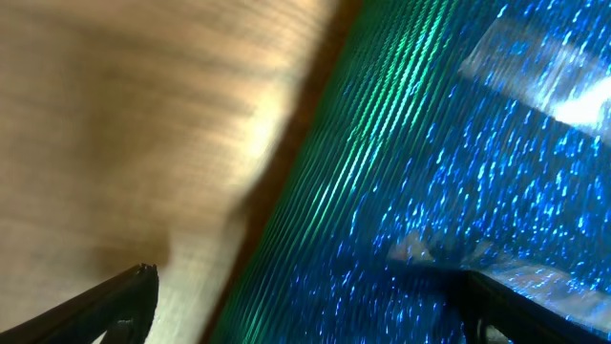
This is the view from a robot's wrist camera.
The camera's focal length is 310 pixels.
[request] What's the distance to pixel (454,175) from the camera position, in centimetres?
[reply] 9.4
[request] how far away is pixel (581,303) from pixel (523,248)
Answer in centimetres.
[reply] 2.7
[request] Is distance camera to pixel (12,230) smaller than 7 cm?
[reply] nope
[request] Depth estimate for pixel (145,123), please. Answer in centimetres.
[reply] 9.9
